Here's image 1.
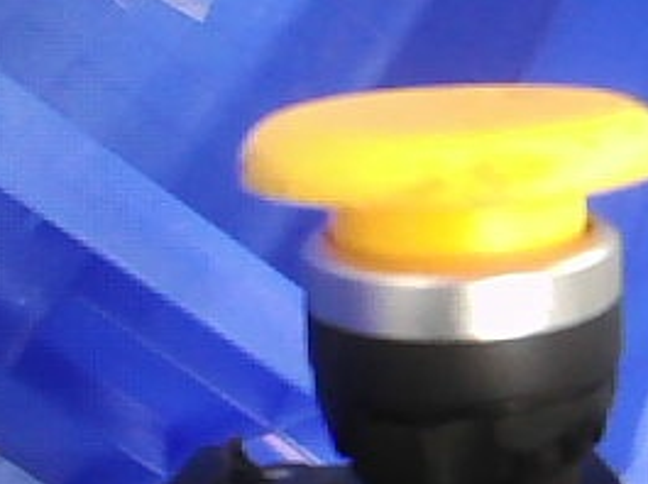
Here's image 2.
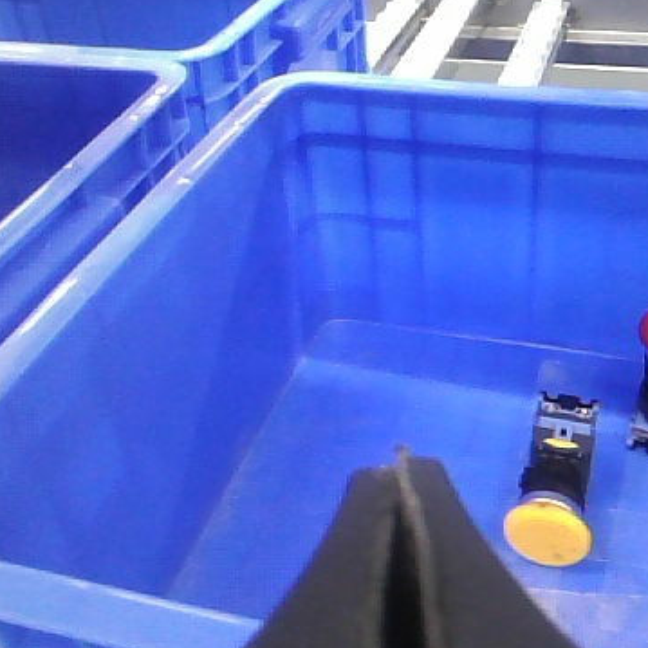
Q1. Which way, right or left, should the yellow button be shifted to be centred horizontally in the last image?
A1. left

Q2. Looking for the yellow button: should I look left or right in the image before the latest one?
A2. right

